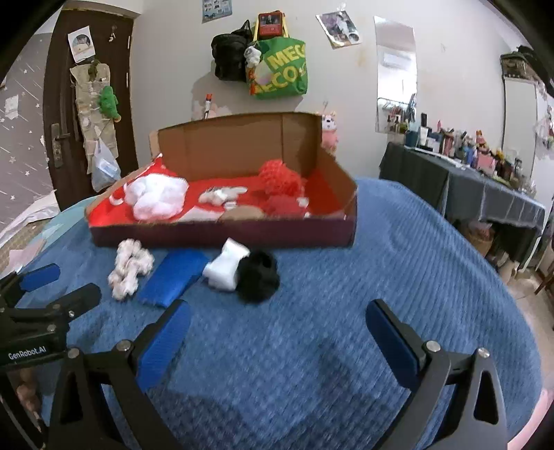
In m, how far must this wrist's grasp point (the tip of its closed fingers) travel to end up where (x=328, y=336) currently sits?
0.049

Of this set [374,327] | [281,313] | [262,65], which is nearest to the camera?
[374,327]

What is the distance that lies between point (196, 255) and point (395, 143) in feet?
4.291

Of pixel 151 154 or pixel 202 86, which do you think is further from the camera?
pixel 202 86

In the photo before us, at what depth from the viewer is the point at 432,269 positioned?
18.6 cm

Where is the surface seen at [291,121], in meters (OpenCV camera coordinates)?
(0.028, -0.235, 0.374)

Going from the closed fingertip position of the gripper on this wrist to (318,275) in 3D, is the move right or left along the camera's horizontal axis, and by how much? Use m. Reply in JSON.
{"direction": "right", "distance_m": 0.037}

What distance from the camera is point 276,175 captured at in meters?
0.303

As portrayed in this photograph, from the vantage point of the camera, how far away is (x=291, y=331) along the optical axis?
5.66 inches

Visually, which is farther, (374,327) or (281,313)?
(281,313)

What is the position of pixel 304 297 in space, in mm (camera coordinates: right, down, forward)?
(22, 47, 171)

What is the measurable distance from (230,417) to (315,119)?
448mm

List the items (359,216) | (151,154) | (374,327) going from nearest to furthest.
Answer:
1. (374,327)
2. (359,216)
3. (151,154)

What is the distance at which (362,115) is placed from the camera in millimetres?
1072

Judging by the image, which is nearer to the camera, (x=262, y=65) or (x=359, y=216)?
(x=359, y=216)

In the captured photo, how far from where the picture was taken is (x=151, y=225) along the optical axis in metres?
0.202

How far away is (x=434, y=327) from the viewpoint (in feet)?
0.418

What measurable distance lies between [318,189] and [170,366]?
1.039ft

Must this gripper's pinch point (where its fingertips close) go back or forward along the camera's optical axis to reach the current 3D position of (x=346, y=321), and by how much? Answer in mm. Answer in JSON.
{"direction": "forward", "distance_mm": 19}

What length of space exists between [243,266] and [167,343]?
0.097m

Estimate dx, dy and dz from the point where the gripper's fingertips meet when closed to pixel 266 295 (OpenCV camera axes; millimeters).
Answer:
(-9, 7, 33)

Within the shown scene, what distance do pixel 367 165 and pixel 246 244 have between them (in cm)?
129.8

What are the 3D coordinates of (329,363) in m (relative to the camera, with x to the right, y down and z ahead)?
(0.034, 0.081, 0.120)

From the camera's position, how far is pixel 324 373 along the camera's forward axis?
0.375 ft

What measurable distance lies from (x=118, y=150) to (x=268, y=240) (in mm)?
1560

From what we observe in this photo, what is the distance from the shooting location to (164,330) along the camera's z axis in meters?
0.078

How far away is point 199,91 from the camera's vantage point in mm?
1057
